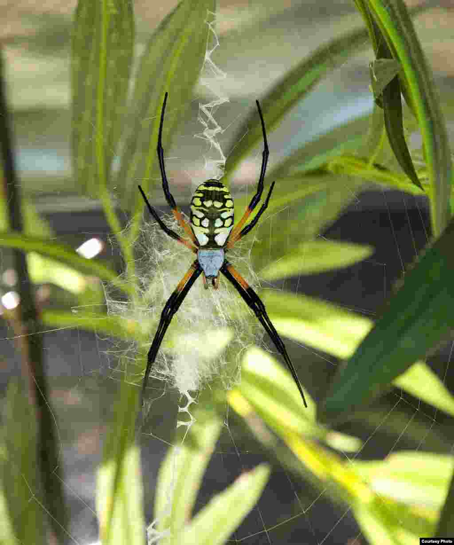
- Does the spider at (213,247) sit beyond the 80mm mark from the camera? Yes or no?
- Yes
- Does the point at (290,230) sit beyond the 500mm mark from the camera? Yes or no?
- No
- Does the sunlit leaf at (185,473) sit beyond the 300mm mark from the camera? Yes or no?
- No
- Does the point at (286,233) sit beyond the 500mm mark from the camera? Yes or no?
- No
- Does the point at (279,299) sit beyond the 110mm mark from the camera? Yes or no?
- Yes
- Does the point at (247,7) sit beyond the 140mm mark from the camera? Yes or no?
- Yes
